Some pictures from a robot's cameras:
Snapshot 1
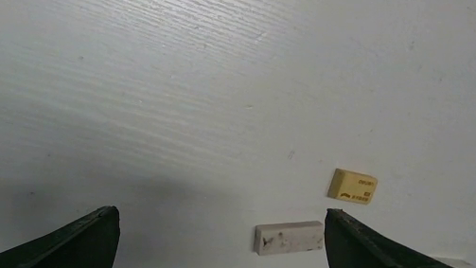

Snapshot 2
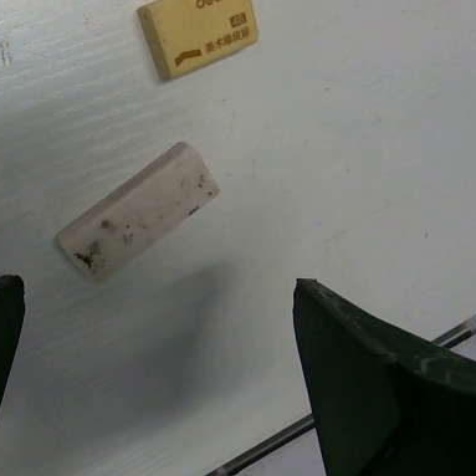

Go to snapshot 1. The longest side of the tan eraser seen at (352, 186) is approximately 35 mm.
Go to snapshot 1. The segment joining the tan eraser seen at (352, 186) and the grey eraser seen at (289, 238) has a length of 61 mm.
